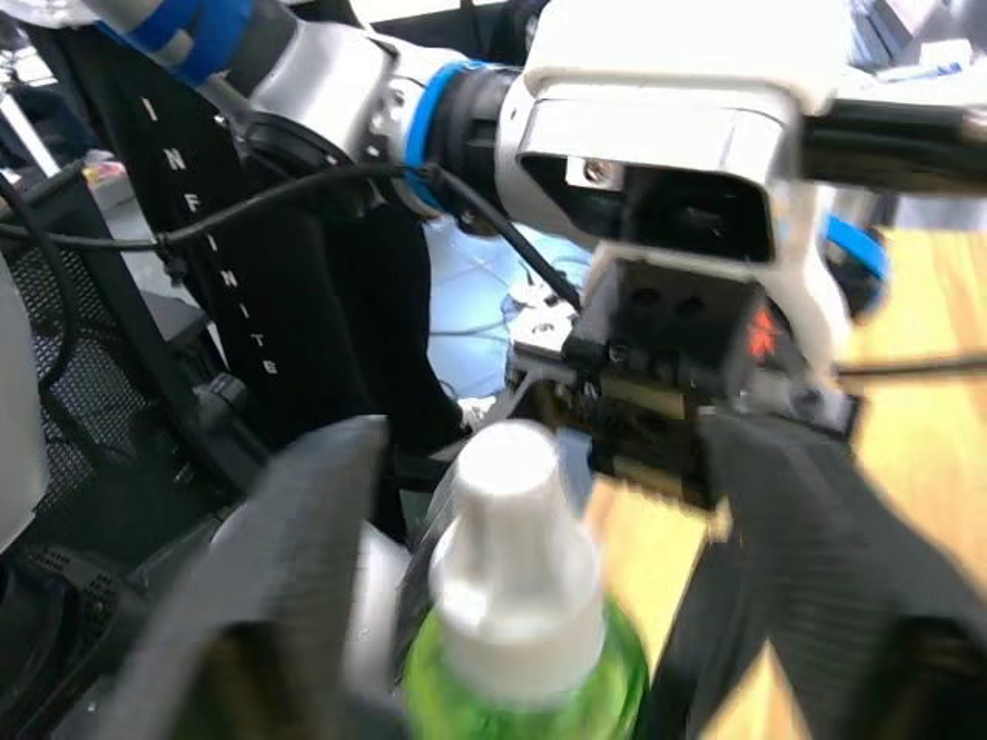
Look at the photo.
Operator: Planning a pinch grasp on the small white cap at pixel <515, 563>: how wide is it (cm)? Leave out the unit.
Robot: 2.5
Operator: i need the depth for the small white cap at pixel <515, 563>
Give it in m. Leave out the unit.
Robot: 0.081
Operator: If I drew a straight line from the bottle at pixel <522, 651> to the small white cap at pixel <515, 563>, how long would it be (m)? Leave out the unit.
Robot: 0.014
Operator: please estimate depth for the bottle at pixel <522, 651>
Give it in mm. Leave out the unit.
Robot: 84
